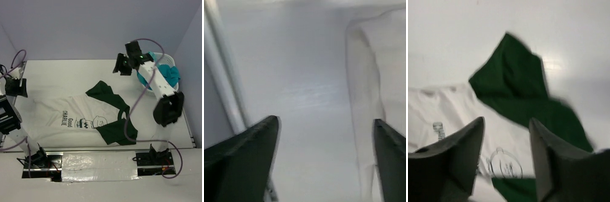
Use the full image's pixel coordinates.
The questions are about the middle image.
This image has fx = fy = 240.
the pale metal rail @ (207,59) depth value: 0.26 meters
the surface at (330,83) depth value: 0.26 meters
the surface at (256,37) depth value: 0.24 meters
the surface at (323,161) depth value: 0.31 meters
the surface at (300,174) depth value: 0.32 meters
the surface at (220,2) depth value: 0.22 meters
